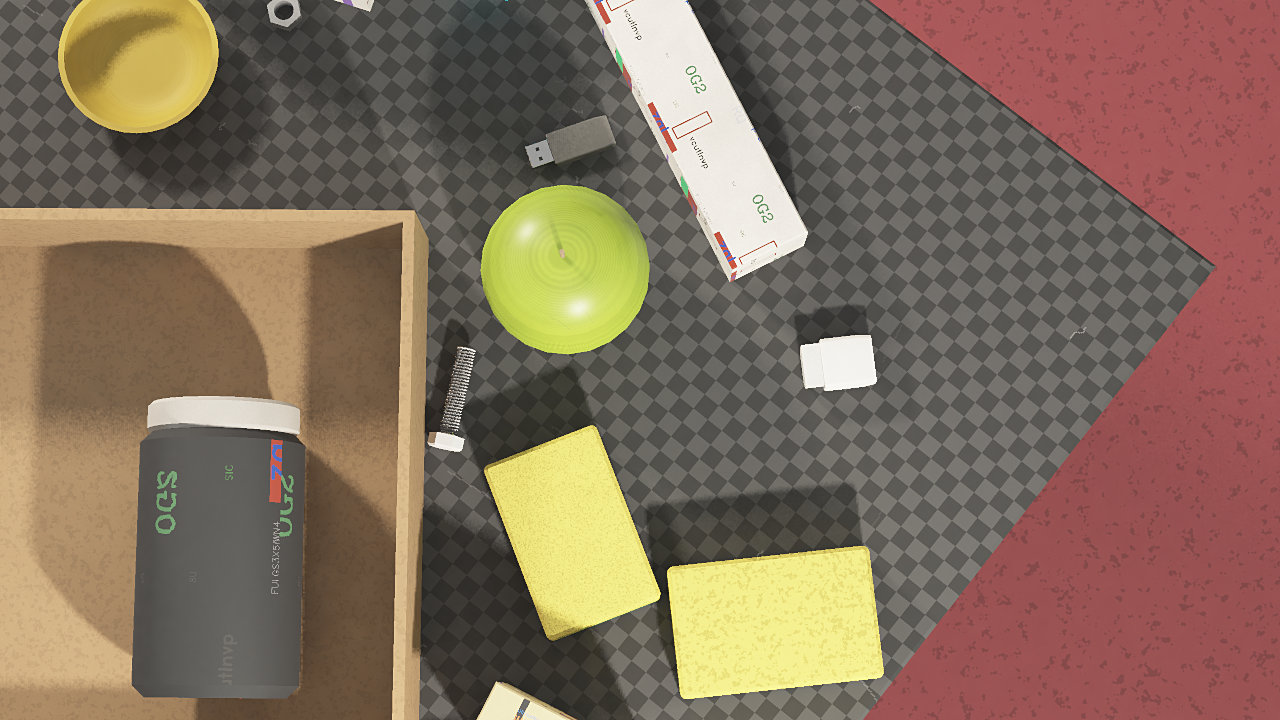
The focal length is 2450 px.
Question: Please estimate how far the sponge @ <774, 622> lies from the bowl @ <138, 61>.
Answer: 0.44m

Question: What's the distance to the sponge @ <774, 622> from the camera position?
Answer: 1.21m

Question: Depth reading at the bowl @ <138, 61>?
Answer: 1.27m

